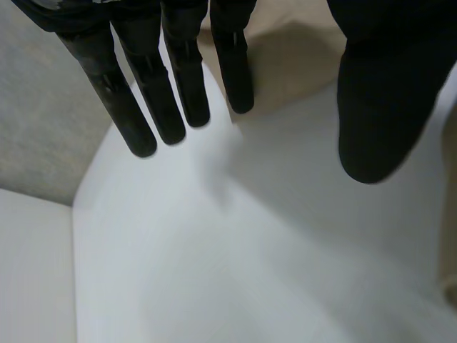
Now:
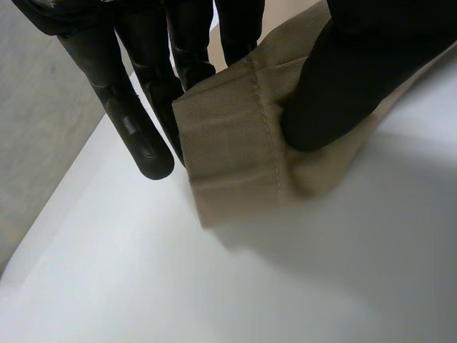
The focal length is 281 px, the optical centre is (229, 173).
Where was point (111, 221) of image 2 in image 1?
[160, 153]
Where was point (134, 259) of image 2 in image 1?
[181, 179]
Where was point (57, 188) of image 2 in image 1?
[110, 129]
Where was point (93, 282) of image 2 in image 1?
[151, 198]
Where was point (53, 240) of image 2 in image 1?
[113, 170]
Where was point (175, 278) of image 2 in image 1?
[213, 189]
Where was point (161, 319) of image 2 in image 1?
[203, 217]
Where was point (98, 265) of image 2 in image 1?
[153, 185]
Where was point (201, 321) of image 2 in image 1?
[231, 214]
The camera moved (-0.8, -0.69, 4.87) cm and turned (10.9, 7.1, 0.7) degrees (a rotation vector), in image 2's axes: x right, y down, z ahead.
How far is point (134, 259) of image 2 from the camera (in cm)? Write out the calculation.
In image 1: (181, 179)
Lens distortion: small
Without the rotation = (181, 179) rotated by (-10.9, -7.1, -0.7) degrees = (143, 235)
Shift in y = 235 - 259 = -24 px
Pixels from centre = 235 - 173 = 62 px
Depth = (focal length · move down - pixels from centre · move ahead) / shift = (281 · (-0.69) - 62 · 4.87) / (-24) = (-193.89 - 301.94) / (-24) = -495.83 / (-24) = 20.7 cm
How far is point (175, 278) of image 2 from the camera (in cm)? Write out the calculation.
In image 1: (213, 189)
Lens distortion: small
Without the rotation = (213, 189) rotated by (-10.9, -7.1, -0.7) degrees = (177, 245)
Shift in y = 245 - 278 = -33 px
Pixels from centre = 245 - 173 = 72 px
Depth = (focal length · move down - pixels from centre · move ahead) / shift = (281 · (-0.69) - 72 · 4.87) / (-33) = (-193.89 - 350.64) / (-33) = -544.53 / (-33) = 16.5 cm
